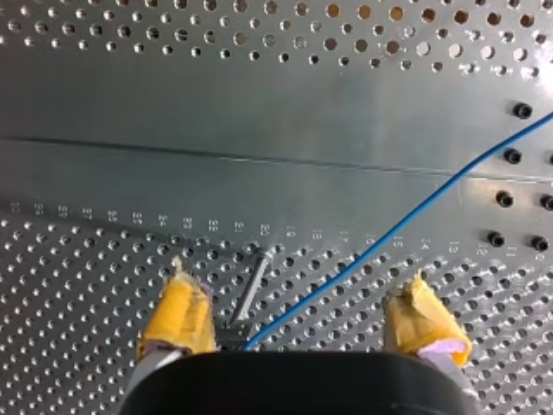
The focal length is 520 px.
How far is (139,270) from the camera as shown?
1.390 feet

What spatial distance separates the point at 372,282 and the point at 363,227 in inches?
1.80

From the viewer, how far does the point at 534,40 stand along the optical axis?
325 mm

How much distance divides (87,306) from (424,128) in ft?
1.00

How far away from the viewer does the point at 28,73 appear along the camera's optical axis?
0.38m

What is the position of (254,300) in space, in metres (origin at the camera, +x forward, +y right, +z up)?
(0.414, -0.017, -0.074)

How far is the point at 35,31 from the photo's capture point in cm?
37.0

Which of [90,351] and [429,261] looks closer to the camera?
[429,261]

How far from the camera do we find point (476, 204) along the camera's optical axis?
36.3 centimetres

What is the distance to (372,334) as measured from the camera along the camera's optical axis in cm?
40.9

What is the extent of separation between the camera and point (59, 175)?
0.40 m

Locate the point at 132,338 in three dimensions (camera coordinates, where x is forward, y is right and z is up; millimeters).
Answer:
(443, -122, -111)

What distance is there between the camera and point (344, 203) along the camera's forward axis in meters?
0.38

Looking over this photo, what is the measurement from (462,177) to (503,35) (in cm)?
9.3

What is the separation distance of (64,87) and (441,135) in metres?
0.27

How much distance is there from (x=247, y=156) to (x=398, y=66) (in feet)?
0.39

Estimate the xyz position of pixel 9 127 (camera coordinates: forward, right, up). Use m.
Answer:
(0.397, -0.198, 0.060)

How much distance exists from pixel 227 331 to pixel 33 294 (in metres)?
0.23

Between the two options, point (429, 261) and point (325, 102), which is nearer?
point (325, 102)

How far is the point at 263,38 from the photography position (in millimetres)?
348

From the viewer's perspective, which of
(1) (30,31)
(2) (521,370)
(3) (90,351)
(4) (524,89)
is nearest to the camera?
(4) (524,89)

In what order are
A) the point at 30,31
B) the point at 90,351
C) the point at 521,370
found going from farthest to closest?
the point at 90,351 > the point at 521,370 > the point at 30,31

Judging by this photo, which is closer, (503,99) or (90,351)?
(503,99)
